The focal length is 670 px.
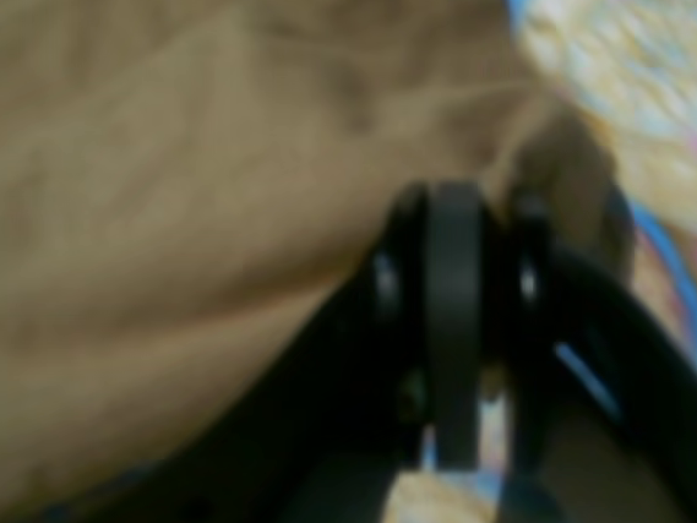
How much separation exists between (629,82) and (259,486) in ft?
0.568

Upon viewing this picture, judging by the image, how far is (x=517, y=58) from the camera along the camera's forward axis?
0.630ft

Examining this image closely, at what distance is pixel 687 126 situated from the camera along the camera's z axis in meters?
0.180

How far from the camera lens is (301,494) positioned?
2.56 inches

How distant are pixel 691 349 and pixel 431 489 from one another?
0.073 m

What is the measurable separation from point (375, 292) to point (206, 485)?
0.035 metres

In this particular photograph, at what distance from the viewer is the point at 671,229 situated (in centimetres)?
16.9

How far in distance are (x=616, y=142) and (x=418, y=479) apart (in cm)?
10.7

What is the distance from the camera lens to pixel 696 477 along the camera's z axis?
5.6 cm

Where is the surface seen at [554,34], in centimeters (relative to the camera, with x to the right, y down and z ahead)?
(6.4, -7.0, 20.1)

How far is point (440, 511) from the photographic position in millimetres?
157

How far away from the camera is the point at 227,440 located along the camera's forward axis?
7.0 cm

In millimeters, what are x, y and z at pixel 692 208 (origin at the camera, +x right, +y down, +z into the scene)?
(93, -15, 170)

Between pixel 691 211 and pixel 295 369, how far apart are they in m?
0.135

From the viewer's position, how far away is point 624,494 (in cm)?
6.7

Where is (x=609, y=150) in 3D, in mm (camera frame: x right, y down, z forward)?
(74, -32, 182)

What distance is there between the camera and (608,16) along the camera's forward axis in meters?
0.201
